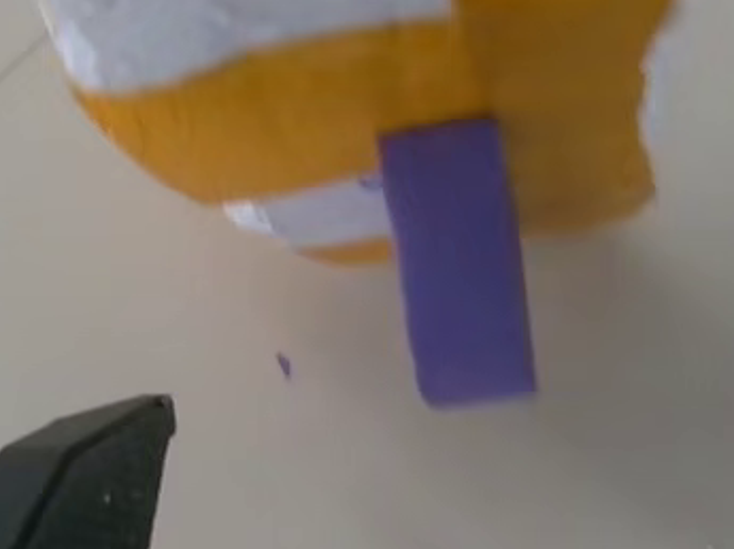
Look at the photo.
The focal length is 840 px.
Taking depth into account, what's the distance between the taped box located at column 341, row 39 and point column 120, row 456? Around 6.1 centimetres.
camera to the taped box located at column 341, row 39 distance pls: Around 11.4 centimetres.
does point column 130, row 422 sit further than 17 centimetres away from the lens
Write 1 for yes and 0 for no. 0
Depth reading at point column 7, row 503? Around 7.0 centimetres.
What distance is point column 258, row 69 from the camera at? Around 11.9 centimetres.
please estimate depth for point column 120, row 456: Around 8.6 centimetres.
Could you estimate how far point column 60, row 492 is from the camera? Around 7.2 centimetres.
